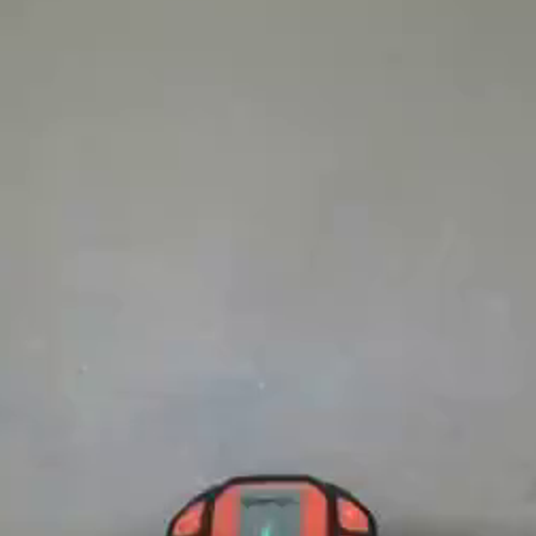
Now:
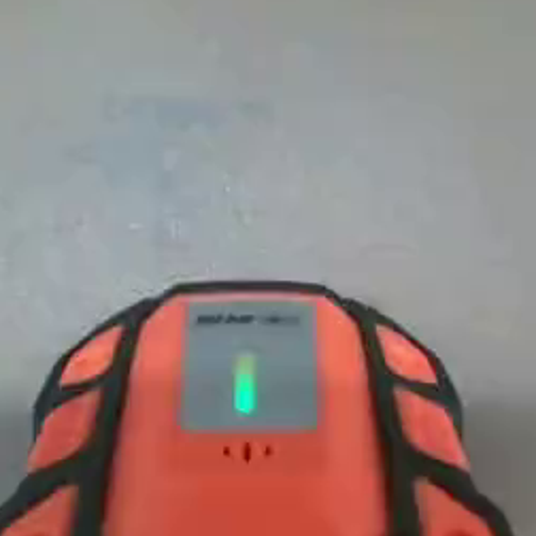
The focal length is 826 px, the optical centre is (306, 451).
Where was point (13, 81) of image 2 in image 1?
[144, 374]
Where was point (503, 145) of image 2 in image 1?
[408, 396]
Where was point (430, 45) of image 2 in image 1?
[366, 345]
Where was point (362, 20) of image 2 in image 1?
[329, 334]
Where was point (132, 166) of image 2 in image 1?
[207, 415]
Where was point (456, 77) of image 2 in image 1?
[381, 361]
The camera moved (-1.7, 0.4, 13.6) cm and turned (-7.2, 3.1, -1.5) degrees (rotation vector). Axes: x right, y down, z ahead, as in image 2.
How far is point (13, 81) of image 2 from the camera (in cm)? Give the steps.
In image 1: (144, 374)
Lens distortion: small
Without the rotation = (144, 374) rotated by (7.2, -3.1, 1.5) degrees = (97, 261)
Parallax in y = 261 − 81 = 180 px
Pixels from centre = 261 − 451 = -190 px
Depth = (focal length × move down − pixels from centre × move ahead) ÷ parallax = (826 × 0.4 − (-190) × 13.6) ÷ 180 = (330.4 − (-2584)) ÷ 180 = 2914.4 ÷ 180 = 16.2 cm
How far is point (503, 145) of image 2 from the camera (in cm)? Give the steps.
In image 1: (408, 396)
Lens distortion: small
Without the rotation = (408, 396) rotated by (7.2, -3.1, 1.5) degrees = (367, 293)
Parallax in y = 293 − 145 = 148 px
Pixels from centre = 293 − 451 = -158 px
Depth = (focal length × move down − pixels from centre × move ahead) ÷ parallax = (826 × 0.4 − (-158) × 13.6) ÷ 148 = (330.4 − (-2148.8)) ÷ 148 = 2479.2 ÷ 148 = 16.8 cm
